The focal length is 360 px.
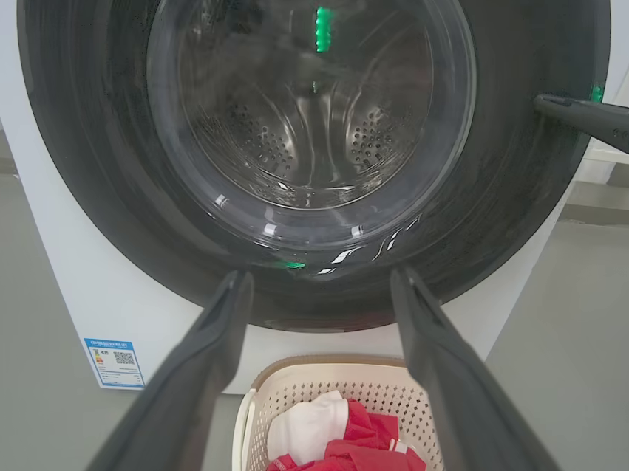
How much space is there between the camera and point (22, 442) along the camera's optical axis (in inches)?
19.88

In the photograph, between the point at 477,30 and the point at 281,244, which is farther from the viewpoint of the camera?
the point at 281,244

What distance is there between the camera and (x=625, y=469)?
529 millimetres

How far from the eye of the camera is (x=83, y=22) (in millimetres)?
272

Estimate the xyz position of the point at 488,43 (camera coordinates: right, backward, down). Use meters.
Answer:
(0.143, -0.283, -0.157)

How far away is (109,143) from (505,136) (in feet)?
1.192

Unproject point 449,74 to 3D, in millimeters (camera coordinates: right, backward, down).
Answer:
(123, -317, -146)

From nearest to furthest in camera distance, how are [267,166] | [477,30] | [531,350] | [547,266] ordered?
[477,30]
[267,166]
[531,350]
[547,266]

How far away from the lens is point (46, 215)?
394mm

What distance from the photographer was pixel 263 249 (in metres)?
0.411

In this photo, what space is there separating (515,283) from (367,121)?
0.278 metres

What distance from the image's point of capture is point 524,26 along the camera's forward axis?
267 mm

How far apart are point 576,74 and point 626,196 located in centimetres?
144.3

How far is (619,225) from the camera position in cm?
127.6

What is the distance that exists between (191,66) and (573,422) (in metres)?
0.772

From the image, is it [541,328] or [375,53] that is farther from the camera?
[541,328]

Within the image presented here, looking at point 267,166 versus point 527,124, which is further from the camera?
point 267,166

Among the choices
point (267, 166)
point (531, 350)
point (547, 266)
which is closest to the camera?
point (267, 166)

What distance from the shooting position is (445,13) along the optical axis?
0.286m

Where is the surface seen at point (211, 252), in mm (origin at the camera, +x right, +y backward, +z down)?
(-112, -398, 19)

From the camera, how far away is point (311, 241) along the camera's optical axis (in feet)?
1.377

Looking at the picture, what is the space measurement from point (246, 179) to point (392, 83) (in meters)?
0.188

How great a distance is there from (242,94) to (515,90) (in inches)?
10.10
